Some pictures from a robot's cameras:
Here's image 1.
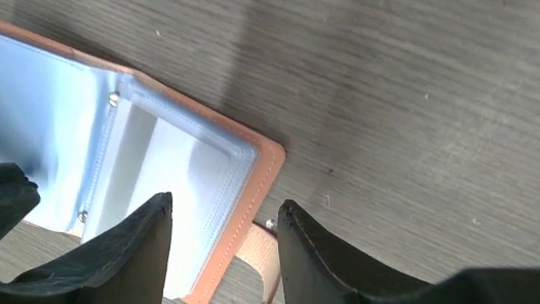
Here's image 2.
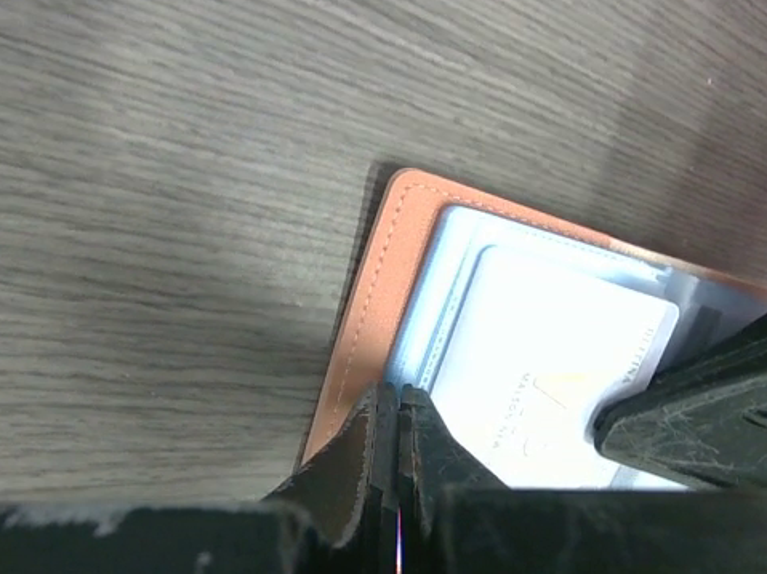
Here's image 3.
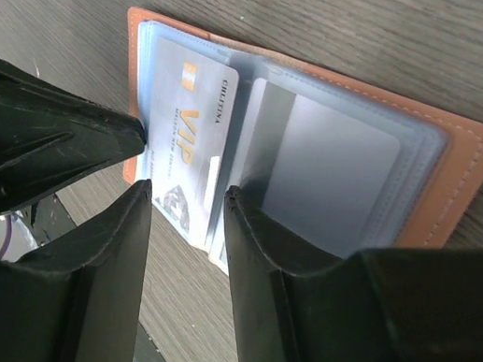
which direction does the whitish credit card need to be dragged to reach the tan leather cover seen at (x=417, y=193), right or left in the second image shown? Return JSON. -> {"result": "left"}
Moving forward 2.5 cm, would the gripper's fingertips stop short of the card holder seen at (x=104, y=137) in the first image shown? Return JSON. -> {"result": true}
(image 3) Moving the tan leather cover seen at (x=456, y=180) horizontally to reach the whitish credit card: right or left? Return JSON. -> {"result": "left"}
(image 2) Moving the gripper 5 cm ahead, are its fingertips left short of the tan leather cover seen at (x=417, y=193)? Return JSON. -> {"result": false}
